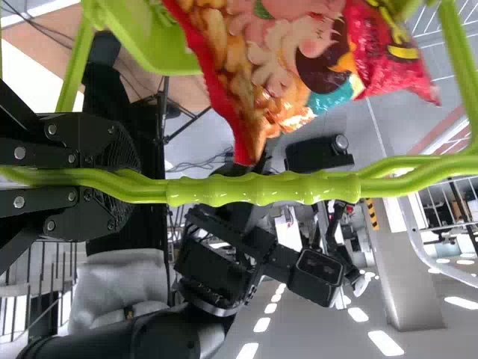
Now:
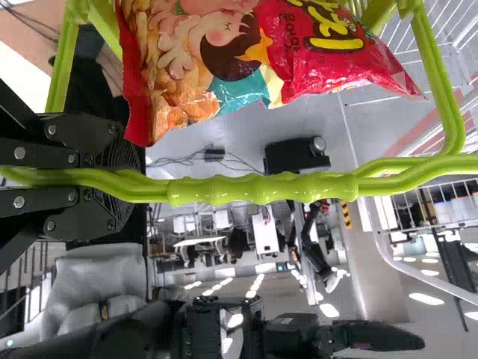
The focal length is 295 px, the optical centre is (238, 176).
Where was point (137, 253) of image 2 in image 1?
[157, 259]
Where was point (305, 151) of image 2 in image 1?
[327, 150]
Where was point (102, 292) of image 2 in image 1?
[125, 298]
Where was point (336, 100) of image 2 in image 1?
hidden
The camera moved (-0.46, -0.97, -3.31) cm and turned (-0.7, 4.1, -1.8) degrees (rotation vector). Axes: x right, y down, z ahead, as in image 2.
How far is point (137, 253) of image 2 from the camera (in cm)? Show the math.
In image 1: (157, 259)
Lens distortion: small
Corrected for the turn = (157, 259) rotated by (0.7, -4.1, 1.8) degrees = (132, 254)
Shift in x = 132 - 137 = -5 px, too small to triangulate
Depth ≈ 124.6 cm
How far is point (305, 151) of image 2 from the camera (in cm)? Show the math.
In image 1: (327, 150)
Lens distortion: small
Corrected for the turn = (327, 150) rotated by (0.7, -4.1, 1.8) degrees = (305, 149)
Shift in y = 149 - 151 = -2 px, too small to triangulate
Depth ≈ 269.4 cm
